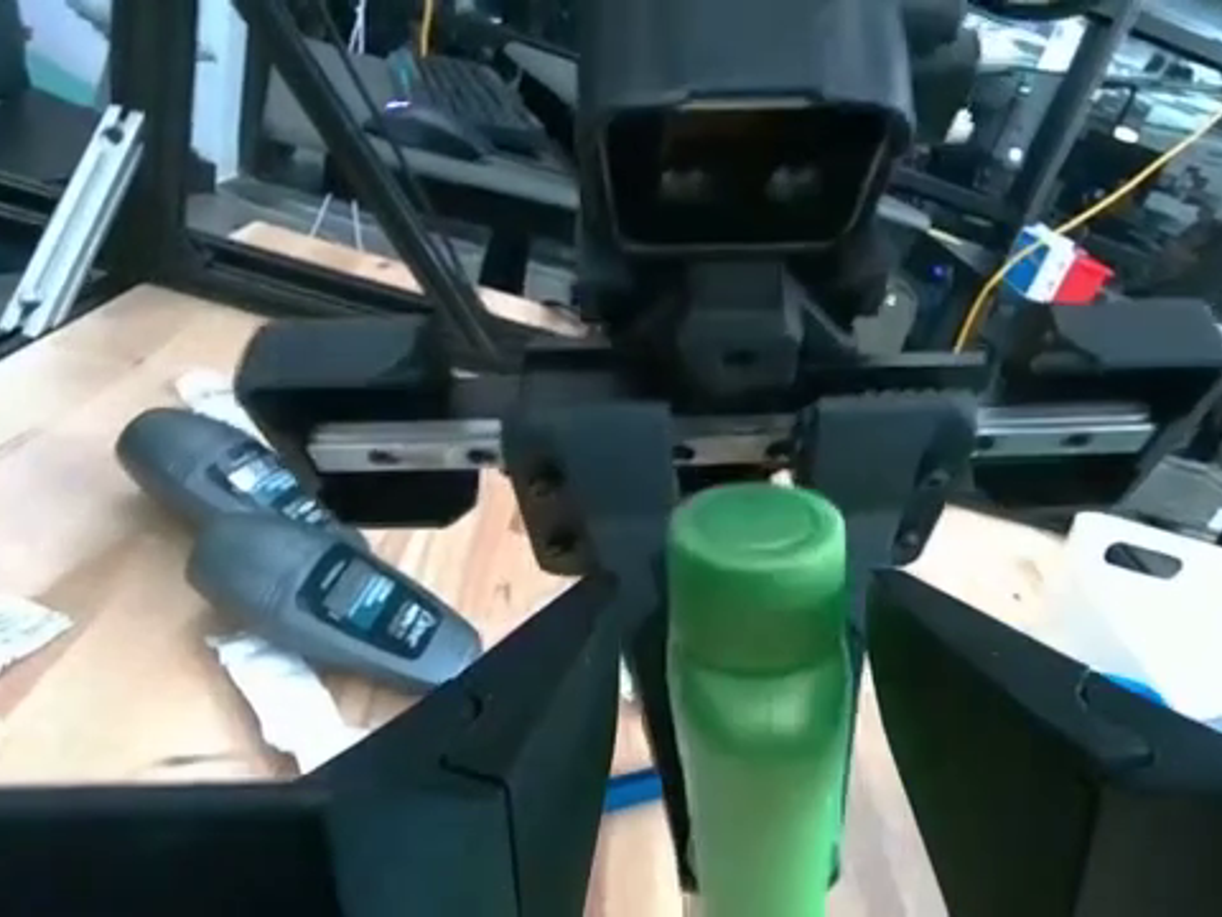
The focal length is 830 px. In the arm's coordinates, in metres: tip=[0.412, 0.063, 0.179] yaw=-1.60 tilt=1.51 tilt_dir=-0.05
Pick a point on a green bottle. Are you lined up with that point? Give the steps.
Green bottle: pixel (759, 699)
Spot straight below the gripper: (757, 598)
Offset right in the picture ≈ 0.000 m
Offset up in the picture ≈ -0.013 m
Picture right, in the arm's axes = (cos(yaw), sin(yaw)) = (cos(-1.60), sin(-1.60)) = (-0.029, -1.000)
Picture up, in the arm's axes = (-sin(yaw), cos(yaw)) = (1.000, -0.029)
Move = offset right · picture right + offset up · picture up = 0.000 · (-0.029, -1.000) + (-0.013) · (1.000, -0.029) = (-0.013, 0.000) m
New position = tip + move = (0.412, 0.063) + (-0.013, 0.000) = (0.399, 0.063) m
Length of the move = √((-0.013)² + 0.000²) = 0.013 m
Lined up (within 0.02 m)? 0.013 < 0.02, so yes
